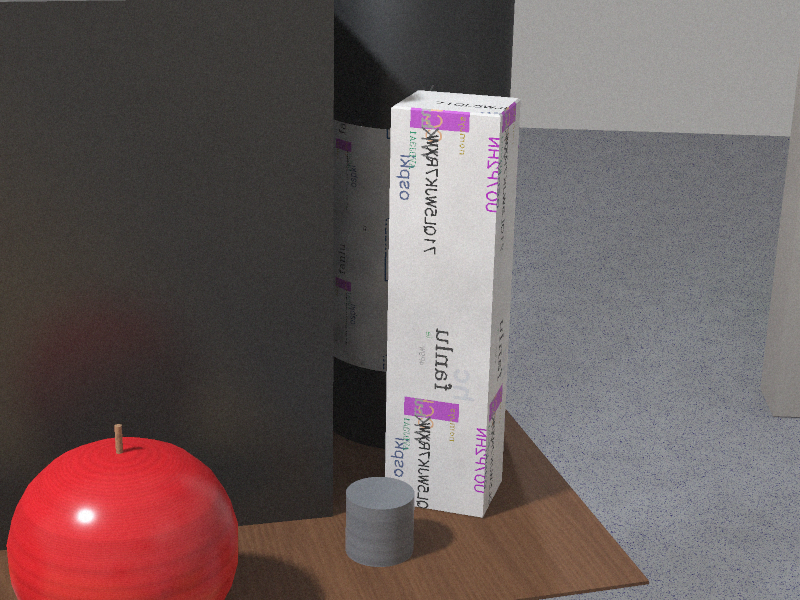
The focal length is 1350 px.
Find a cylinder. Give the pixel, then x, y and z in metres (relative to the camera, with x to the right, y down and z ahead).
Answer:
(379, 521), at (-0.008, 0.088, 0.537)

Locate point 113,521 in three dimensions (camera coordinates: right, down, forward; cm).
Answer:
(-9.5, 7.3, 44.6)

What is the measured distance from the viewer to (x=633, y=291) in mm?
3419

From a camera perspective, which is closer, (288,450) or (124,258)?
(124,258)

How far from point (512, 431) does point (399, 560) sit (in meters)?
0.138

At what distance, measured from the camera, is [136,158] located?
0.510 metres

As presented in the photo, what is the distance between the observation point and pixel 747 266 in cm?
362.7

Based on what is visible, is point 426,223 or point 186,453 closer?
point 186,453

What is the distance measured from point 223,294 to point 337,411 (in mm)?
137

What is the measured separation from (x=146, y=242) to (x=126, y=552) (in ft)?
0.430

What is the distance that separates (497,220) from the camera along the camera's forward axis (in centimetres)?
53.9

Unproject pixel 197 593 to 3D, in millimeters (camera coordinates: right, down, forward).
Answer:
(-69, 100, 458)

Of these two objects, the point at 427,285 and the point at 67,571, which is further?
the point at 427,285

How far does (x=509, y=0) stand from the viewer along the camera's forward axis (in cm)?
59.7

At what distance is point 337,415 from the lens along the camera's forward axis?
65.5 cm

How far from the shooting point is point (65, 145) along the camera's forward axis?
0.502 metres

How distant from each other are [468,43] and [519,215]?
3.481m

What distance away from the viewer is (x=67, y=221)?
0.512m
